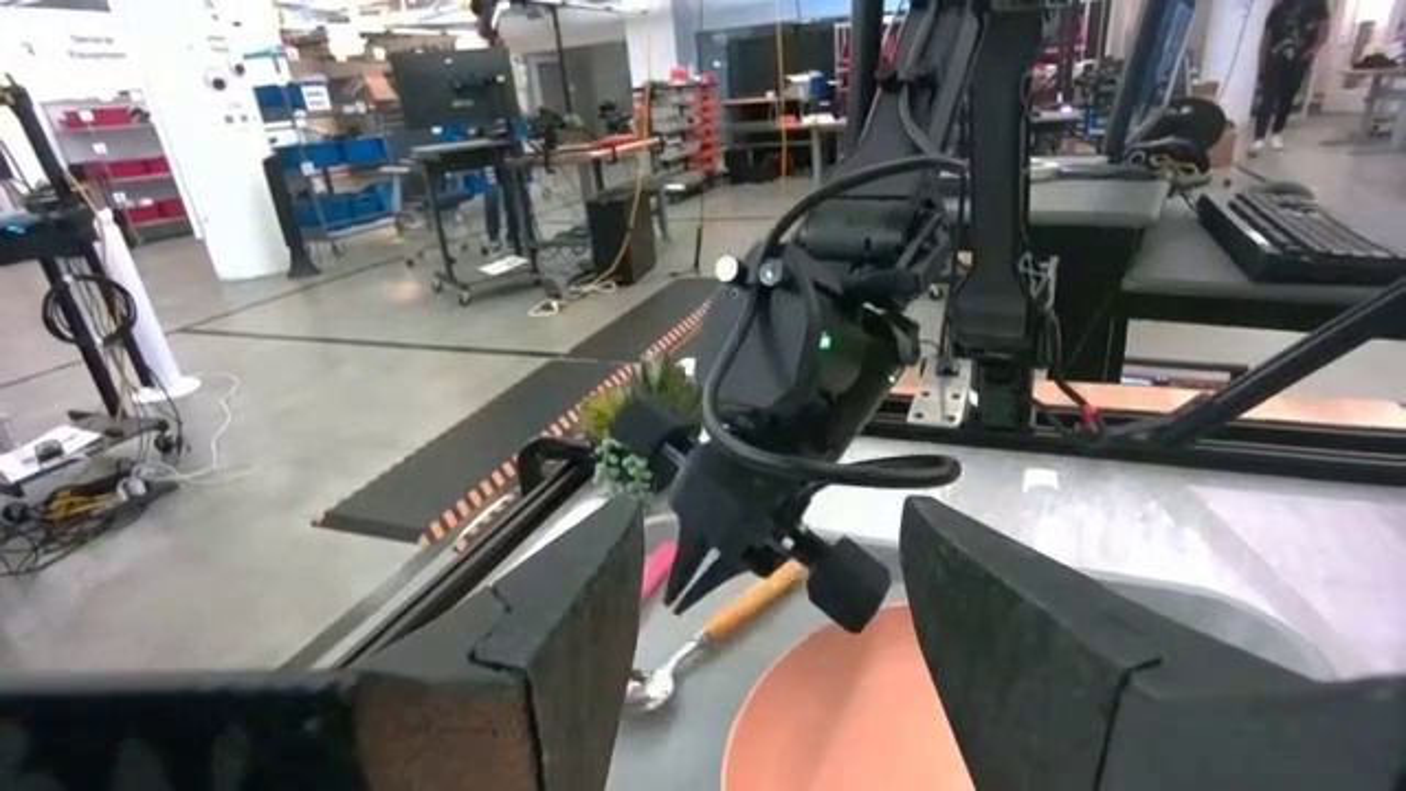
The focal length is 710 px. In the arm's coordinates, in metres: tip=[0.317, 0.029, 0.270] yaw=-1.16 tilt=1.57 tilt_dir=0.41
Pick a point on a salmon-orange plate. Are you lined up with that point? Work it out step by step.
Salmon-orange plate: at (846, 708)
Spot straight below the gripper: below the picture
Error right in the picture ≈ 0.065 m
Error up in the picture ≈ 0.253 m
Picture right, in the arm's axes = (cos(yaw), sin(yaw)) = (cos(-1.16), sin(-1.16)) = (0.399, -0.917)
Picture up, in the arm's axes = (-sin(yaw), cos(yaw)) = (0.917, 0.399)
Move = error right · picture right + error up · picture up = 0.065 · (0.399, -0.917) + 0.253 · (0.917, 0.399) = (0.258, 0.041) m
Target = tip + move = (0.317, 0.029) + (0.258, 0.041) = (0.575, 0.070) m
Distance to move = √(0.258² + 0.041²) = 0.261 m
Lined up (within 0.02 m)? 0.261 ≥ 0.02, so no
